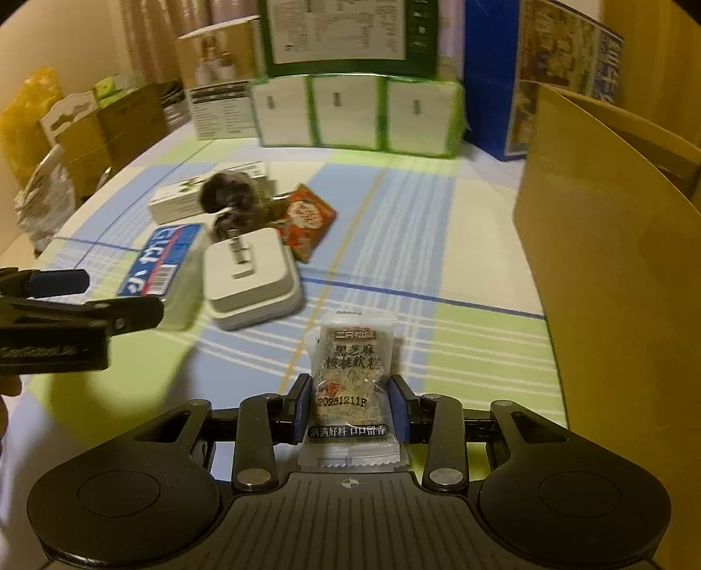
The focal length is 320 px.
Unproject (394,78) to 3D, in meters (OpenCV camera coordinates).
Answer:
(0.049, -0.240, 0.289)

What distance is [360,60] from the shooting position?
285mm

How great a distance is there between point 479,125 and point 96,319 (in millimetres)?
431

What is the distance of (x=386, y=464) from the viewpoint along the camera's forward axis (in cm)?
11.0

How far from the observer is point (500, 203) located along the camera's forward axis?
0.934 feet

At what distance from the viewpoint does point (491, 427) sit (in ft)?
0.270

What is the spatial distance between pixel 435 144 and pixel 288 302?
0.261 m

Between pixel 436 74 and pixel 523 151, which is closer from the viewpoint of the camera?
pixel 436 74

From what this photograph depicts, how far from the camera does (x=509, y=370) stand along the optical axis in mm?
174

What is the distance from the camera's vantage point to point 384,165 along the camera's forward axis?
336mm

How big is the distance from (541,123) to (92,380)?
1.220 feet

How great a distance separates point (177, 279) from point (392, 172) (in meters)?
0.237

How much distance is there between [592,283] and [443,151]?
0.866 feet

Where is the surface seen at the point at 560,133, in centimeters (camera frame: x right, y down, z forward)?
(13.3, -10.7, 15.5)

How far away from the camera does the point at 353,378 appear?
0.134 metres

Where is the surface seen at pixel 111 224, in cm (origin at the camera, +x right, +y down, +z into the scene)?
(-28.6, -9.5, 31.2)

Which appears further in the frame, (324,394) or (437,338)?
(437,338)

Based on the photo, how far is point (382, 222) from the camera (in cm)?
27.0

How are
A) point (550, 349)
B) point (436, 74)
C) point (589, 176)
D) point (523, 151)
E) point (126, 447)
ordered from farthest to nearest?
1. point (523, 151)
2. point (436, 74)
3. point (550, 349)
4. point (589, 176)
5. point (126, 447)

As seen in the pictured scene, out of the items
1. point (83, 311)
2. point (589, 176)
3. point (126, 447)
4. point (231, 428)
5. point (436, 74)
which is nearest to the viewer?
point (126, 447)

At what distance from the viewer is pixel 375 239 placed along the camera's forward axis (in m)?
0.255

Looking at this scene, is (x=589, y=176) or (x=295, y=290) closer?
(x=589, y=176)

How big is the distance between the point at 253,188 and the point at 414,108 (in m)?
0.207
